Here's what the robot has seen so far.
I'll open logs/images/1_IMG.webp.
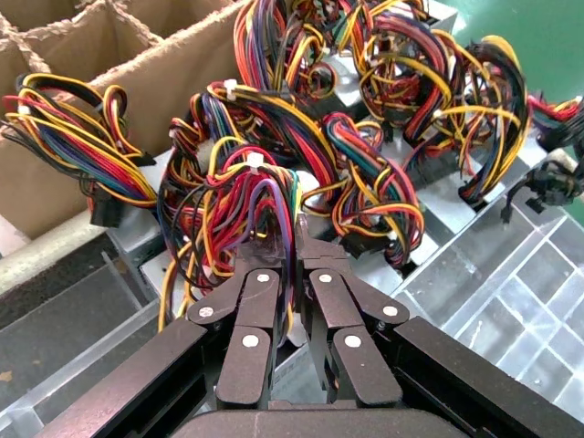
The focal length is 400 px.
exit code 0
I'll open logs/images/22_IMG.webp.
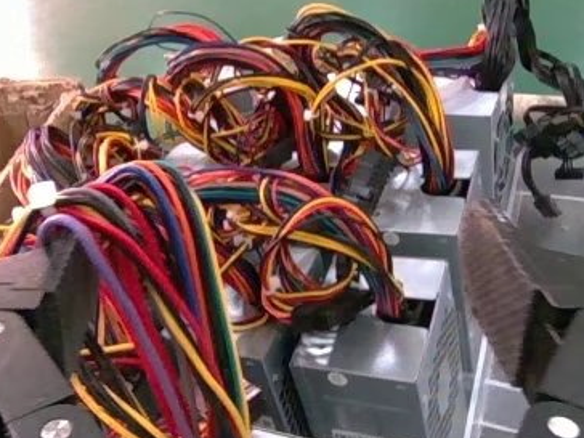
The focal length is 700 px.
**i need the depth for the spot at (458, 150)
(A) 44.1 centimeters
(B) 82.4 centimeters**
(A) 44.1 centimeters

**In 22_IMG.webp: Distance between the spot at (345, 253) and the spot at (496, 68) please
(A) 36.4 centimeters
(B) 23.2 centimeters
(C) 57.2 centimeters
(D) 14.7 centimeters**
(B) 23.2 centimeters

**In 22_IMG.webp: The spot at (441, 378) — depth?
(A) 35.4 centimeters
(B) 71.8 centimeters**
(A) 35.4 centimeters

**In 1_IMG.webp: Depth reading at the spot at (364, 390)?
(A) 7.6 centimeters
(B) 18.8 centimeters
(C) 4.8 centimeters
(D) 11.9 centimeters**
(A) 7.6 centimeters

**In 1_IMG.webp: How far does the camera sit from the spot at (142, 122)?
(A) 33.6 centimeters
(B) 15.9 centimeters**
(A) 33.6 centimeters

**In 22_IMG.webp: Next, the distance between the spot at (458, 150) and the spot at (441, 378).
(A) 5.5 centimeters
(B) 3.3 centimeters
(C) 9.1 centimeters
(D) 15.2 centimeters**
(D) 15.2 centimeters

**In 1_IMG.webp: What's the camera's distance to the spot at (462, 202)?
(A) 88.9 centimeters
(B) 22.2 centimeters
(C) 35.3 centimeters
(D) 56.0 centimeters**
(C) 35.3 centimeters

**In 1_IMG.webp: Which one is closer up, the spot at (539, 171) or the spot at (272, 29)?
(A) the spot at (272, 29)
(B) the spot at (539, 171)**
(A) the spot at (272, 29)

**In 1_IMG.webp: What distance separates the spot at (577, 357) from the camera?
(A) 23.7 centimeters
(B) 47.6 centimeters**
(B) 47.6 centimeters

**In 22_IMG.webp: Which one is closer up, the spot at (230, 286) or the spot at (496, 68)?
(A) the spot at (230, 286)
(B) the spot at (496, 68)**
(A) the spot at (230, 286)

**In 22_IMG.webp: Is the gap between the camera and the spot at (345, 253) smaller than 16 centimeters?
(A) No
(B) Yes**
(A) No

